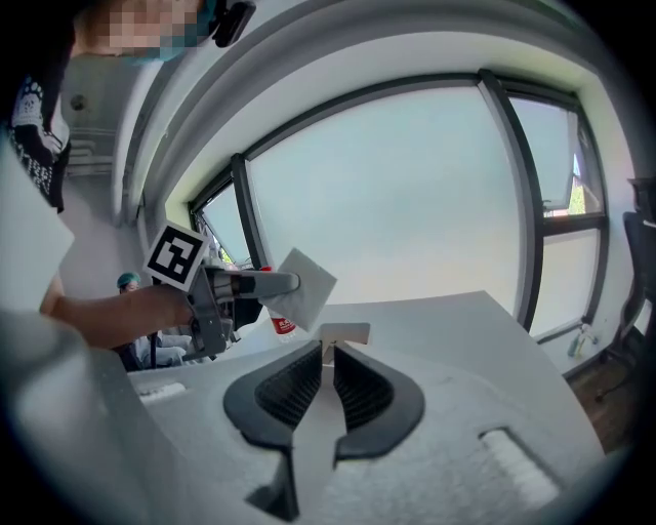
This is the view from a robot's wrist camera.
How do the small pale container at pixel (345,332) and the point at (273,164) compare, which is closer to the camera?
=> Pretty sure it's the small pale container at pixel (345,332).
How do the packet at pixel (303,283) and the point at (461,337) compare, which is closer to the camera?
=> Pretty sure it's the packet at pixel (303,283).
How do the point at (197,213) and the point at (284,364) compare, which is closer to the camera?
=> Pretty sure it's the point at (284,364).
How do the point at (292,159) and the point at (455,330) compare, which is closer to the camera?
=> Pretty sure it's the point at (455,330).
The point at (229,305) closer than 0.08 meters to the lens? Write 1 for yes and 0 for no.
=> 0
